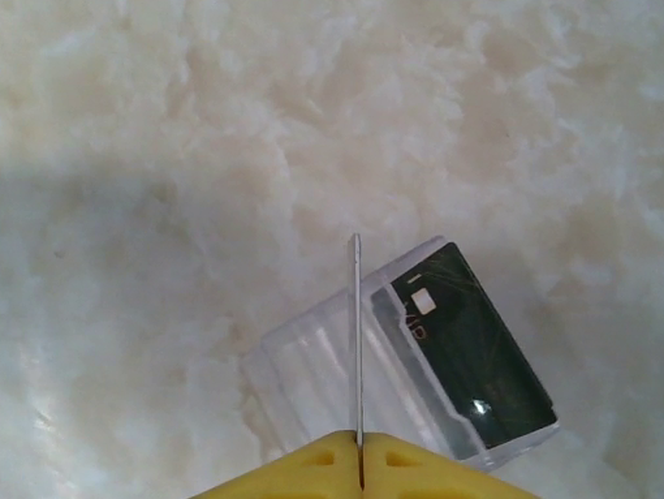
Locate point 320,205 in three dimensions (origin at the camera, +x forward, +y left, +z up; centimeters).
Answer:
(31.0, 0.6, 2.6)

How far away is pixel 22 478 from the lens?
268mm

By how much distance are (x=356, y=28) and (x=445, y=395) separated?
24.5 centimetres

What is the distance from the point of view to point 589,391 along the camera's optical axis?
0.919 feet

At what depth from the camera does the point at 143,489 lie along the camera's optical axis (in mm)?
267

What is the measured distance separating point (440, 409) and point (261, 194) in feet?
0.531

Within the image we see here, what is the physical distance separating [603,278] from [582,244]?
2.4cm

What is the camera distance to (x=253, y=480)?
0.073 meters

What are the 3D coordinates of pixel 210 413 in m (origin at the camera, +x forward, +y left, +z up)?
(0.277, 0.066, -0.089)

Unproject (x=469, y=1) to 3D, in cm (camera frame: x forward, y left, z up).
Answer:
(35.0, -9.4, 16.9)

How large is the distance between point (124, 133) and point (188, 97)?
0.045m

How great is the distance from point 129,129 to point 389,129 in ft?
0.529

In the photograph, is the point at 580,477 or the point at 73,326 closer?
the point at 580,477

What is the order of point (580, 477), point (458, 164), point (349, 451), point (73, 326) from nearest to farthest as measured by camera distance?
point (349, 451)
point (580, 477)
point (73, 326)
point (458, 164)

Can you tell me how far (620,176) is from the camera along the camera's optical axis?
31.6 centimetres

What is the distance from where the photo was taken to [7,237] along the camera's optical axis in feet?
0.997

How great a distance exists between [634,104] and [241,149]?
25.8cm

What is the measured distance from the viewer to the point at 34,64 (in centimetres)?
33.5

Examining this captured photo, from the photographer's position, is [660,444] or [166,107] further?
[166,107]

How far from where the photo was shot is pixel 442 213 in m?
0.309

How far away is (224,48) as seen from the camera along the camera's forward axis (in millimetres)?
339

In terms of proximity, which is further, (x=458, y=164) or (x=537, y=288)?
(x=458, y=164)

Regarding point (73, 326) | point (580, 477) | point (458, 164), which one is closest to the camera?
point (580, 477)
